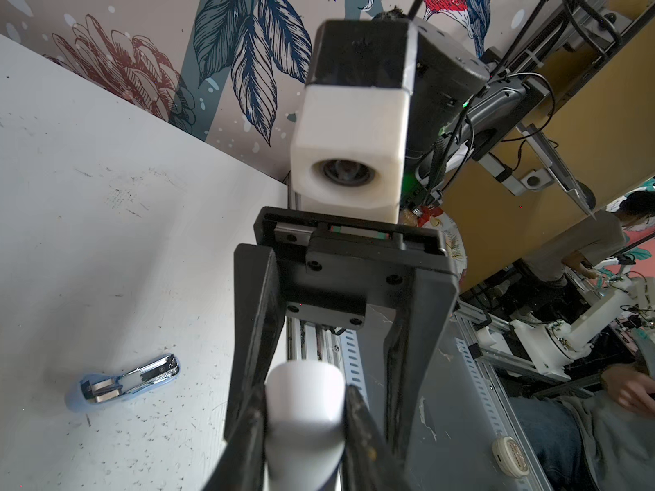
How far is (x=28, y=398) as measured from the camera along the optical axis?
0.722ft

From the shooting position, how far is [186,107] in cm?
58.0

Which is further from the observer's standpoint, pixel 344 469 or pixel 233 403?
pixel 233 403

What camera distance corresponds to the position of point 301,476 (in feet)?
0.244

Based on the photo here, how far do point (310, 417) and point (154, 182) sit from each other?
1.566 ft

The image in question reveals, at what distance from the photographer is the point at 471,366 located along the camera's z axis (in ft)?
2.248

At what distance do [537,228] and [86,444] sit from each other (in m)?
1.261

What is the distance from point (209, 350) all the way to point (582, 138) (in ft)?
3.274

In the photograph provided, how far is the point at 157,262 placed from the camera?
0.360 metres

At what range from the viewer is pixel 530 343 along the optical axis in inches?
34.40

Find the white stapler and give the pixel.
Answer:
(303, 404)

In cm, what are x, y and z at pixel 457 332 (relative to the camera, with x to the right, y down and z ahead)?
(32.6, 20.7, 74.0)

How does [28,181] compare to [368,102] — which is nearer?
[368,102]

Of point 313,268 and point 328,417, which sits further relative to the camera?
point 313,268

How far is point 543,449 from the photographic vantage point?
2.452ft

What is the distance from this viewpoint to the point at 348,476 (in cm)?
7.2

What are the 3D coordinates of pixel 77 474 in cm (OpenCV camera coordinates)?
(-20.7, 17.8, 21.6)

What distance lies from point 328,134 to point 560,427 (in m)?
1.053
